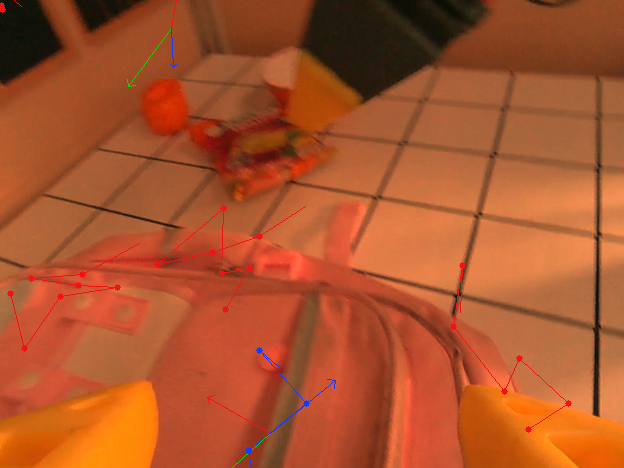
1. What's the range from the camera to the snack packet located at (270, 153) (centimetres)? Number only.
49.1
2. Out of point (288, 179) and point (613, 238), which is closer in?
point (613, 238)
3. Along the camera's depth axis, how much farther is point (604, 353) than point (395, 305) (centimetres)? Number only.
5.7
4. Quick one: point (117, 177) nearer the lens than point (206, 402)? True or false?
False.
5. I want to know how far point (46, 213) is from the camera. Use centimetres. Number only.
51.8
